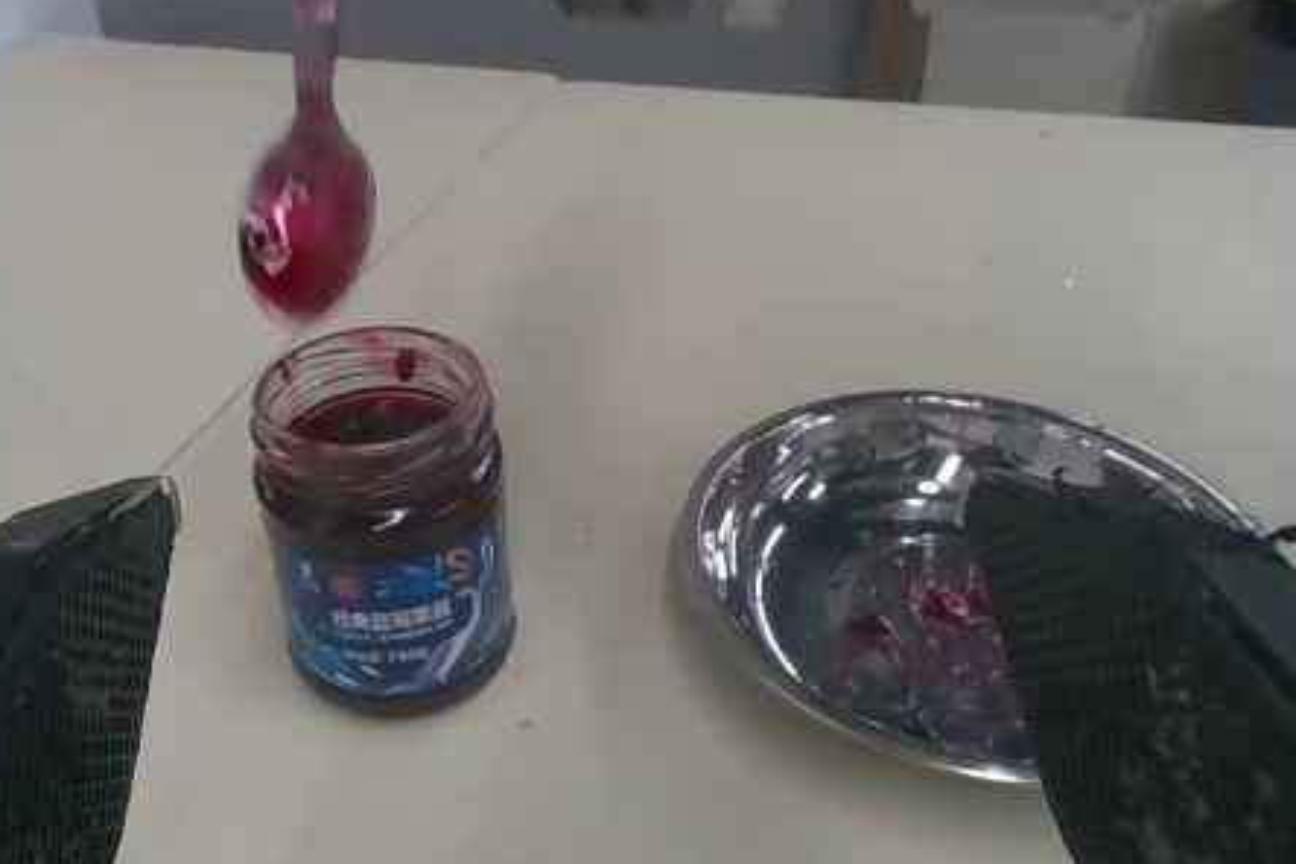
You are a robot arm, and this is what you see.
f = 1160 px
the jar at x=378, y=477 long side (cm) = 9.2
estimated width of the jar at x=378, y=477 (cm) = 5.1
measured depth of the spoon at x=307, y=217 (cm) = 25.6
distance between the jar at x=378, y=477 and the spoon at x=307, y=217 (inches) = 2.4
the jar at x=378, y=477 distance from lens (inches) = 9.6
